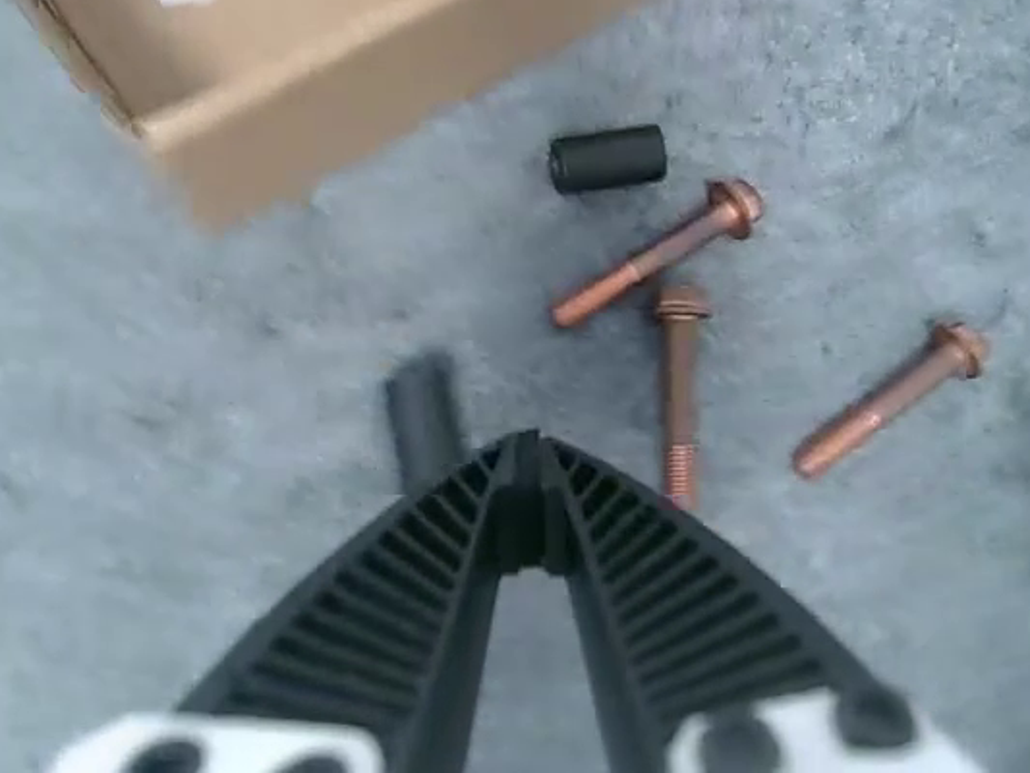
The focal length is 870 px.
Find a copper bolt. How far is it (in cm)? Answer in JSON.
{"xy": [953, 352], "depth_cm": 28.2}
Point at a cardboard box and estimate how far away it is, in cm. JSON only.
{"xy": [335, 37], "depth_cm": 20.3}
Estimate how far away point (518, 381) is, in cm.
26.2
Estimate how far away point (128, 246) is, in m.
0.247
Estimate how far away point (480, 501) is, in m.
0.111
